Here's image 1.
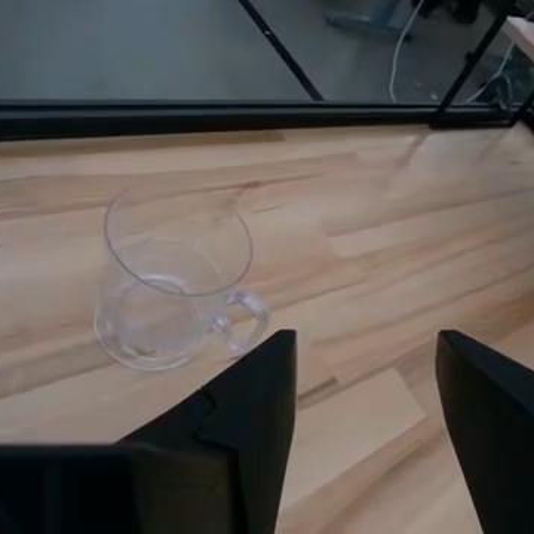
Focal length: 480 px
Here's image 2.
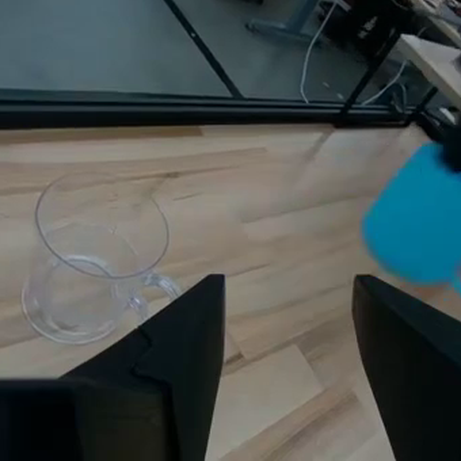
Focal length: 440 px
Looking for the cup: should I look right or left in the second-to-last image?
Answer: Left.
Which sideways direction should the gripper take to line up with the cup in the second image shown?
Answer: Left.
